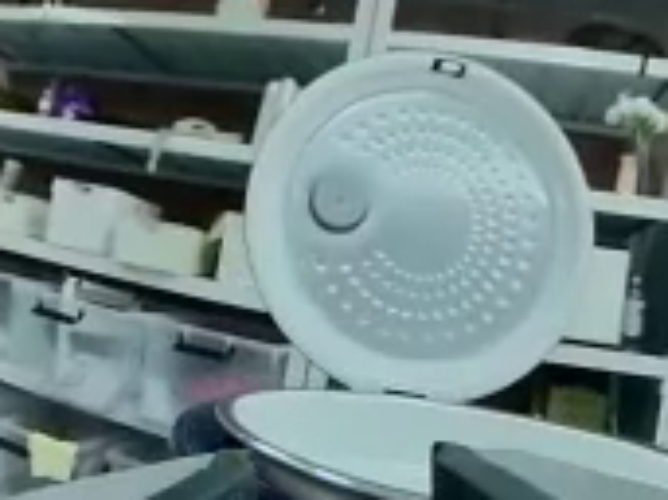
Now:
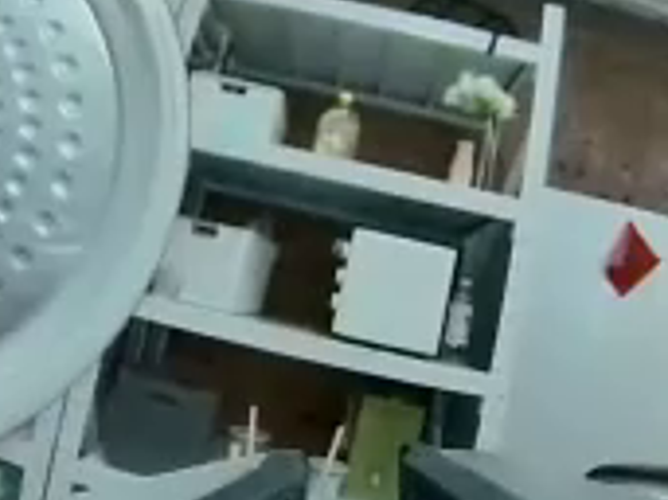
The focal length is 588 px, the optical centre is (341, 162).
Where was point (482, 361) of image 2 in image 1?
[659, 347]
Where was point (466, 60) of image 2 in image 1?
[621, 83]
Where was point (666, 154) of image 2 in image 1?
out of view
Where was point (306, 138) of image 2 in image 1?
hidden
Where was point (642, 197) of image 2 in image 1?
out of view
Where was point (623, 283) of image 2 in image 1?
out of view
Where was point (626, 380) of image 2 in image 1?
out of view
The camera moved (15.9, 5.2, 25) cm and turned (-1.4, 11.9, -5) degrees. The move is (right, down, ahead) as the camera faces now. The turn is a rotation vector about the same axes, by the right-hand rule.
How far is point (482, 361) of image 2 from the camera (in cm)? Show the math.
In image 1: (659, 347)
Lens distortion: too large to triangulate
Depth by eye: about 135.6 cm
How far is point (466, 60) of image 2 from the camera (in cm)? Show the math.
In image 1: (621, 83)
Lens distortion: too large to triangulate
Depth by eye: about 156.0 cm
